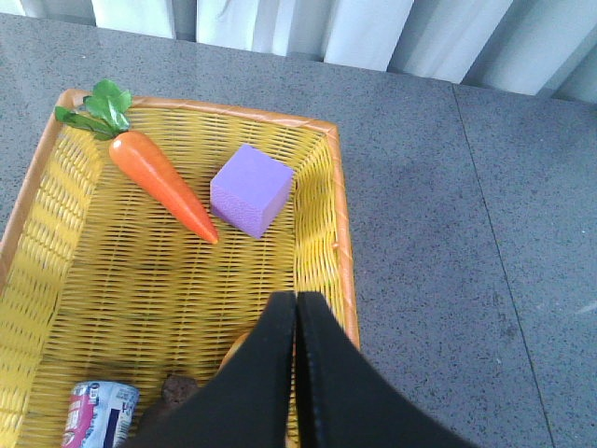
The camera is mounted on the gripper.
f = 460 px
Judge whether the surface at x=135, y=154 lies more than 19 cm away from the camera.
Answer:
yes
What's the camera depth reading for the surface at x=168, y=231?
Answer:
46.3 cm
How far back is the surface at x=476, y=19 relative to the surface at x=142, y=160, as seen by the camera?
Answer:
15.9 cm
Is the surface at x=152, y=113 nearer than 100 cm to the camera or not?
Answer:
yes
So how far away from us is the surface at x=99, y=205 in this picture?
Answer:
46.1 cm
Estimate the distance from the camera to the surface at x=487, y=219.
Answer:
56.9 cm
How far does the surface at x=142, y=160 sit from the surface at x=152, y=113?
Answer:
6.0 cm
